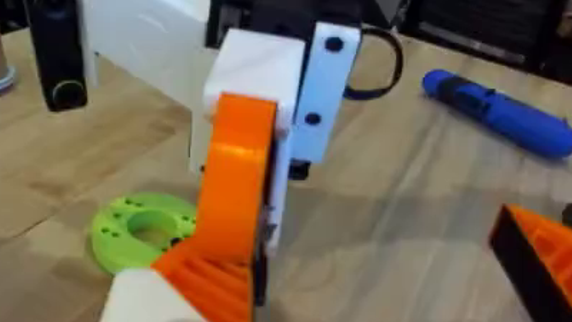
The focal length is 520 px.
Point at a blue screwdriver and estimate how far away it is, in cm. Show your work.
Pixel: (544, 133)
Opposite edges: (498, 133), (513, 98)
Span in pixels = √((513 − 498)² + (133 − 98)²) = 38 px
Physical span ≈ 4.3 cm
Distance from the camera = focal length × physical span / span in pixels = 520 × 4.3 / 38 = 58.8 cm
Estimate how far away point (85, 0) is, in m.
0.277
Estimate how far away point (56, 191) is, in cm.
44.6
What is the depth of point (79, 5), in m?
0.281
